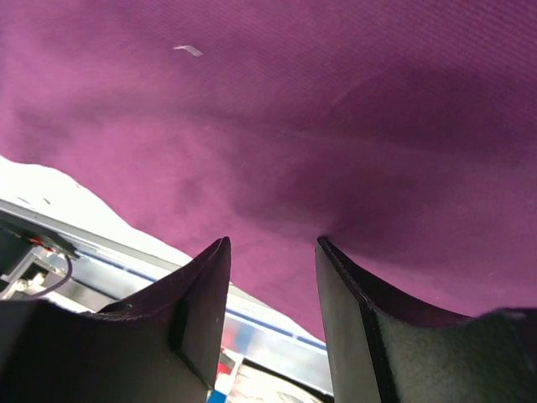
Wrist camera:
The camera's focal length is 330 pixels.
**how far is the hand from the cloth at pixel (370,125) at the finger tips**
around 8.0 centimeters

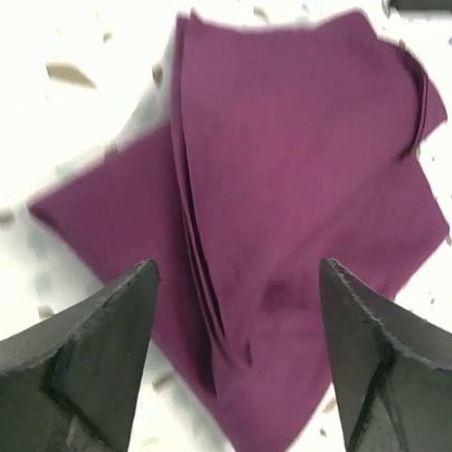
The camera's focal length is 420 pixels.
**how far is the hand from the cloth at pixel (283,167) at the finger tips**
around 12.1 centimeters

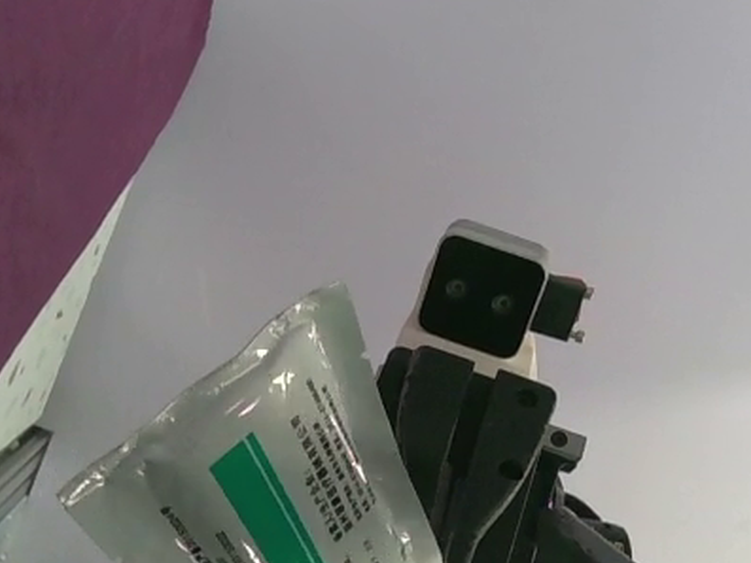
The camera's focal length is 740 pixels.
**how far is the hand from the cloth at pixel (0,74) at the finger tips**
around 30.5 centimeters

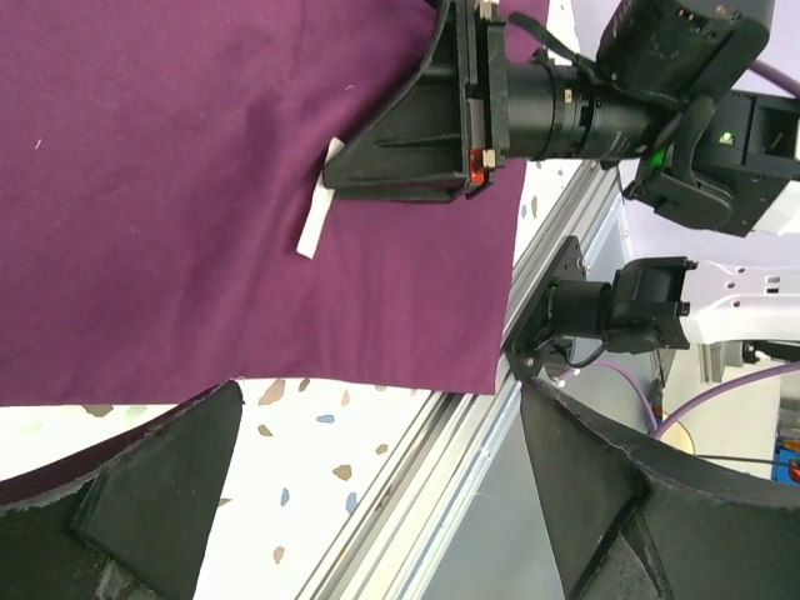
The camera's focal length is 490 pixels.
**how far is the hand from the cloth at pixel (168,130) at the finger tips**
around 16.8 centimeters

